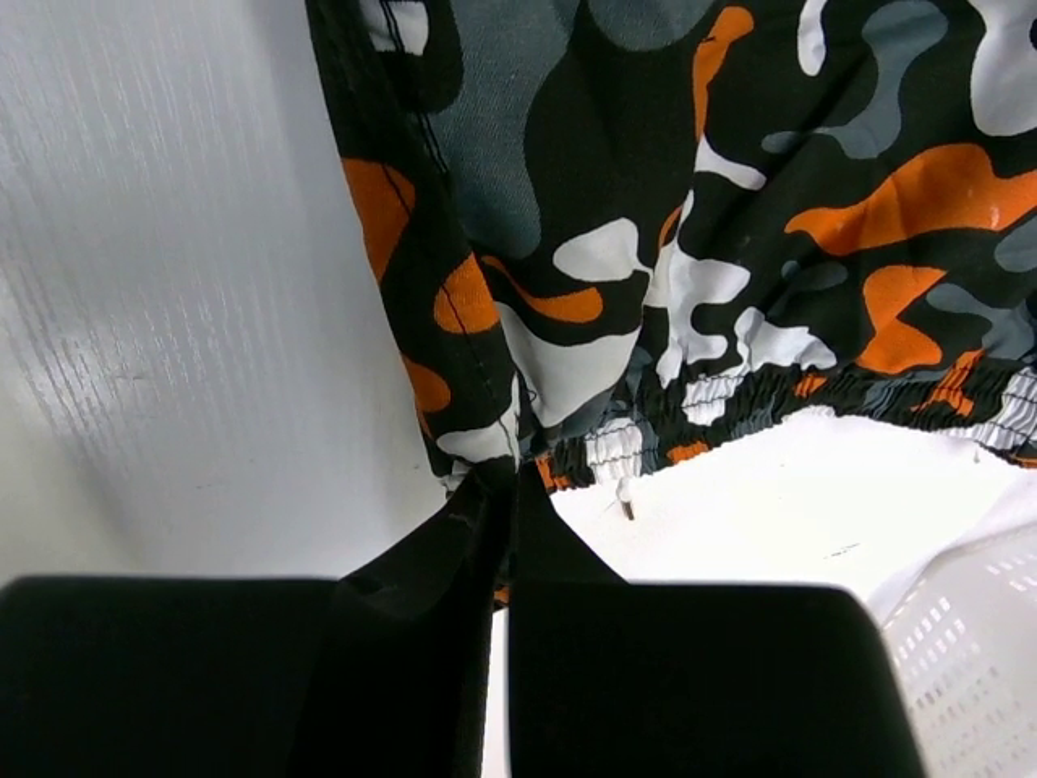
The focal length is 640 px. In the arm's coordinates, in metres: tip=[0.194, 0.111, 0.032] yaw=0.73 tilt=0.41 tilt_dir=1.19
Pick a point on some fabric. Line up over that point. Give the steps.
Fabric: pixel (665, 226)
Going straight down, the gripper lands at: (476, 399)
Gap right in the picture ≈ 0.038 m
Gap up in the picture ≈ 0.051 m
Picture right, in the arm's axes = (cos(yaw), sin(yaw)) = (cos(0.73), sin(0.73)) = (0.745, 0.667)
Picture up, in the arm's axes = (-sin(yaw), cos(yaw)) = (-0.667, 0.745)
Move = gap right × picture right + gap up × picture up = 0.038 × (0.745, 0.667) + 0.051 × (-0.667, 0.745) = (-0.006, 0.063) m
New position = tip + move = (0.194, 0.111) + (-0.006, 0.063) = (0.188, 0.174) m
Length of the move = √((-0.006)² + 0.063²) = 0.063 m
Lined up before moving (within 0.02 m)? 0.063 ≥ 0.02, so no
